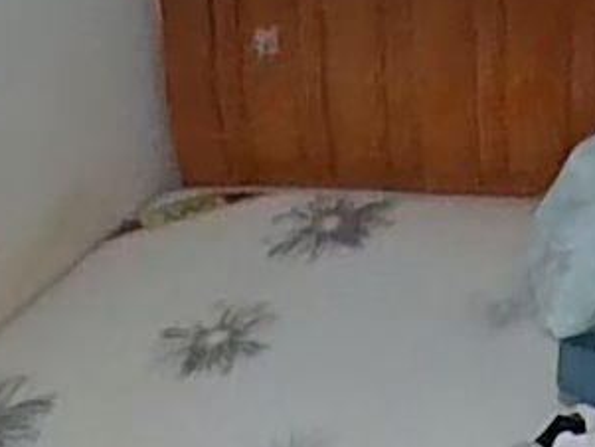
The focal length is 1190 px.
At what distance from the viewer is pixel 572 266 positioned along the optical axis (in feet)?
5.81

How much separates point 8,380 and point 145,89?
0.73 m

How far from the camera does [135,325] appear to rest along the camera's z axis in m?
1.99

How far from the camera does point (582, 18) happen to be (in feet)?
6.79

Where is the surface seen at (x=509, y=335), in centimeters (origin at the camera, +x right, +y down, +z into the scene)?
(31.5, 16.6, 175.2)

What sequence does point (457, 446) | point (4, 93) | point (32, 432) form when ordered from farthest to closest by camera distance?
point (4, 93) → point (32, 432) → point (457, 446)

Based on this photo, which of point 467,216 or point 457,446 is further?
point 467,216

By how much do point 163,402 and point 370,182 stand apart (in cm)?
71.7

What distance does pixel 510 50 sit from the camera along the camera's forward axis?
2127mm

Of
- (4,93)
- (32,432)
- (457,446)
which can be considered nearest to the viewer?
(457,446)

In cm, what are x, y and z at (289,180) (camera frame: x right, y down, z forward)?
(-1.5, -8.5, 241.8)

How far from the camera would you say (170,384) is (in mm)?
1846

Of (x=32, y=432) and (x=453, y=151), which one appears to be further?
(x=453, y=151)

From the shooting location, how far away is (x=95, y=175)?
7.529 feet

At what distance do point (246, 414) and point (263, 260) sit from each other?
1.464 feet

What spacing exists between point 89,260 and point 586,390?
3.361ft

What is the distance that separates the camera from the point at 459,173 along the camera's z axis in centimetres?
223.4

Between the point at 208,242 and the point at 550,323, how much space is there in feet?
2.45

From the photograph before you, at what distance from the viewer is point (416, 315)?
1872 mm

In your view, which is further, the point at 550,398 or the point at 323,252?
the point at 323,252

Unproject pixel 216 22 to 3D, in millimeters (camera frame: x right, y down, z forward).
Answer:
(-154, -387, 2345)

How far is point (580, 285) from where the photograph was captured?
1.76 m

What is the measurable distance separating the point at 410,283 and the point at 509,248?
0.18 metres
